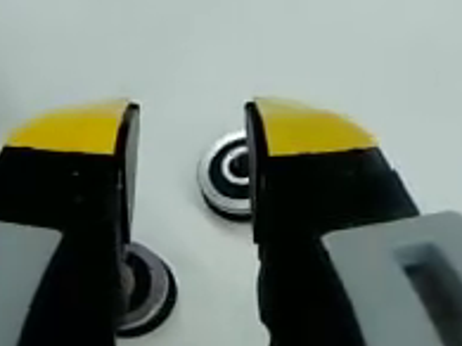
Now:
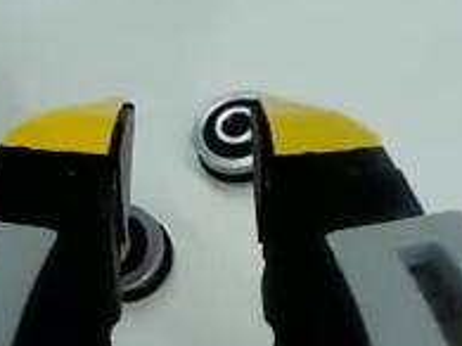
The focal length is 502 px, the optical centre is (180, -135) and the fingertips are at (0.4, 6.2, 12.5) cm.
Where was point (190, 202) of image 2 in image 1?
[194, 238]
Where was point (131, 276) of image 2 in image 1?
[135, 313]
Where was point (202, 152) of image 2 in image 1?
[207, 191]
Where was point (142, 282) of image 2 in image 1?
[146, 319]
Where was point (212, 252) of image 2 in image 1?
[215, 282]
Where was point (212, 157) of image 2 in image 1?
[217, 196]
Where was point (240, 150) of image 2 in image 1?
[245, 191]
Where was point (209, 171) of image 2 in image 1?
[214, 209]
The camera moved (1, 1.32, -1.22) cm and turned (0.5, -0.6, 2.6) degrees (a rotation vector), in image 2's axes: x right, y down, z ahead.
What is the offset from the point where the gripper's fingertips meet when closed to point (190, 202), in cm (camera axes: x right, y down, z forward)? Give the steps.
Same point in image 1: (194, 238)
Lens distortion: too large to triangulate
Depth by eye ~ 18.1 cm
Right of the camera ~ 0.4 cm
Down from the camera ~ 14.5 cm
Offset = (right, down, depth) - fingertips = (0.4, 14.5, 18.1) - (0.4, 6.2, 12.5) = (0.0, 8.3, 5.6) cm
Between the fingers? no
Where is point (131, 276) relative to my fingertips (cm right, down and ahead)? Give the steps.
Same point in image 1: (135, 313)
Lens distortion: too large to triangulate
Depth by eye ~ 14.1 cm
Right of the camera ~ -1.9 cm
Down from the camera ~ 15.4 cm
Offset = (right, down, depth) - fingertips = (-1.9, 15.4, 14.1) - (0.4, 6.2, 12.5) = (-2.3, 9.2, 1.6) cm
Between the fingers? no
